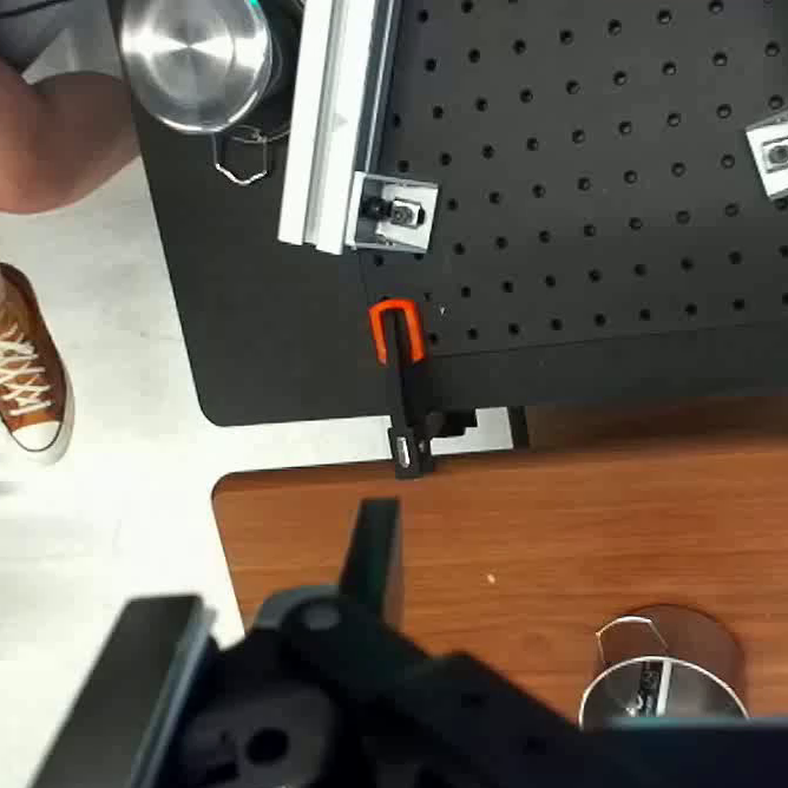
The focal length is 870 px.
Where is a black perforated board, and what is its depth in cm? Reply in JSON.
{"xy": [560, 155], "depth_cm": 48.5}
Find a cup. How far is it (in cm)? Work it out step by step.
Pixel: (695, 641)
Opposite edges: (596, 667), (745, 657)
Size in the image = √((745 - 596)² + (667 - 657)²) = 149 px
True size ≈ 9.1 cm
Distance = focal length · true size / size in the image = 870 · 9.1 / 149 = 53.1 cm
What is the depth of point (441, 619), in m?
0.580
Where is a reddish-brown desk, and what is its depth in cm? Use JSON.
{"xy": [737, 531], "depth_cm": 50.9}
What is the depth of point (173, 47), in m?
0.482
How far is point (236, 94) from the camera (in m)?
0.487
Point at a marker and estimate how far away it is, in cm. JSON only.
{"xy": [652, 690], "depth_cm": 47.1}
